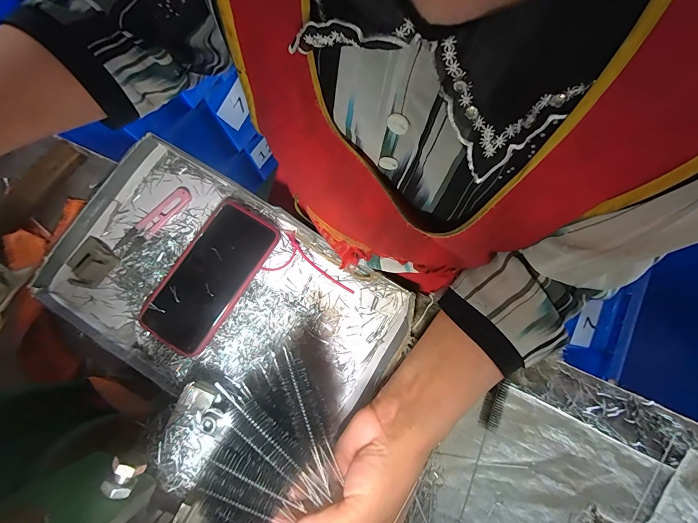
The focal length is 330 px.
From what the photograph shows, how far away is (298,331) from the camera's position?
35.7 cm

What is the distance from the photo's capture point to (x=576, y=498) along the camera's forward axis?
13.09 inches

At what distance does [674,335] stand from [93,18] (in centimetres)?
141.2

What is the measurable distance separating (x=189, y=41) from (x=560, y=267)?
0.350 m

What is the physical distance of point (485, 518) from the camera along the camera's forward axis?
0.329 meters

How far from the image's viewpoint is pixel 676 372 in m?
0.939

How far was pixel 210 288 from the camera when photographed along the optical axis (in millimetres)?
352

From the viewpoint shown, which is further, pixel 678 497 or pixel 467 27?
pixel 678 497

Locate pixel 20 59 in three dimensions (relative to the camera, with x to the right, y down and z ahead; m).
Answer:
(-0.211, -0.130, 0.214)

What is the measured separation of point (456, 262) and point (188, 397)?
10.06 inches

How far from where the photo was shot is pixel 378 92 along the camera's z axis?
0.575ft

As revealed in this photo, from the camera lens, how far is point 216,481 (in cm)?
25.3

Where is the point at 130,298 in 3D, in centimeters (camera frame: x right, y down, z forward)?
(-24.2, 4.1, 36.8)

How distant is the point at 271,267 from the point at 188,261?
86 millimetres

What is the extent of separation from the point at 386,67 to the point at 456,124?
0.143ft

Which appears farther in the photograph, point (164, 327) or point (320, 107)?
point (164, 327)

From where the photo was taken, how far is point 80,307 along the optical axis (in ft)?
1.212

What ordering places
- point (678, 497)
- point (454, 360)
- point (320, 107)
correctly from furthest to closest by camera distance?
point (678, 497) > point (454, 360) > point (320, 107)

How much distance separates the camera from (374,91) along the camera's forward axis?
0.176 metres

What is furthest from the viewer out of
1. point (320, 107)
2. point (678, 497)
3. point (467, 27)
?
point (678, 497)

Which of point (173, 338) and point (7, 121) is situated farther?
point (173, 338)

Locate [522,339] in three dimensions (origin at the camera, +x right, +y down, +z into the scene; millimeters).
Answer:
(133, 60, 254)

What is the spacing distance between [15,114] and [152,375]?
242mm
